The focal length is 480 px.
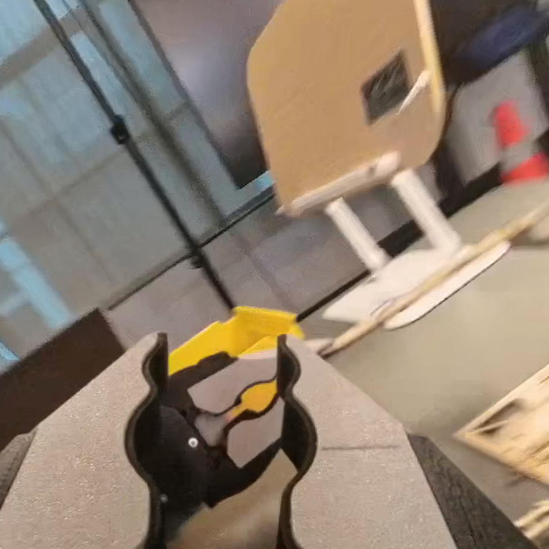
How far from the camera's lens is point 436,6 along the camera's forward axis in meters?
1.642

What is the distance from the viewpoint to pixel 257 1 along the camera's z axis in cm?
155.5

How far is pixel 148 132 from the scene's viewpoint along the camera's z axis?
9.613 ft

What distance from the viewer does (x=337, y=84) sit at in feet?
1.996

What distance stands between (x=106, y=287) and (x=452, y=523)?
9.956ft

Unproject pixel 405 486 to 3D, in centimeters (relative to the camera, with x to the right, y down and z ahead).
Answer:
(2.3, 3.7, 7.9)

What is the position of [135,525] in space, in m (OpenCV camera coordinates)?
(-0.022, 0.039, 0.066)

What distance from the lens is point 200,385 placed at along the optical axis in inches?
11.78

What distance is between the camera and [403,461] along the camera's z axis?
0.085 metres

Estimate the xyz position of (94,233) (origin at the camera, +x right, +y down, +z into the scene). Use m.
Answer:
(-1.089, -0.216, 2.887)

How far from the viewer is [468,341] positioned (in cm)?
46.0

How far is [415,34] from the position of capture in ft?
1.637

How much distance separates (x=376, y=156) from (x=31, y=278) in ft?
9.038

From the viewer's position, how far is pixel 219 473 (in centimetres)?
28.8
